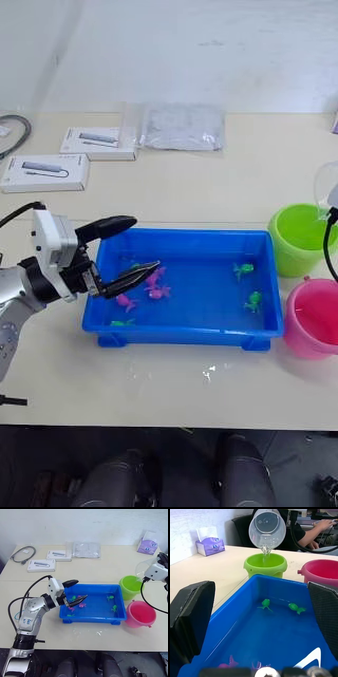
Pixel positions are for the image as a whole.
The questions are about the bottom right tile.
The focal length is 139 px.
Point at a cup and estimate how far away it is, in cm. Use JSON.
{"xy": [267, 528], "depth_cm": 38.4}
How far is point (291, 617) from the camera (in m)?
0.306
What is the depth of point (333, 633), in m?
0.069
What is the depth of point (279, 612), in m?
0.324
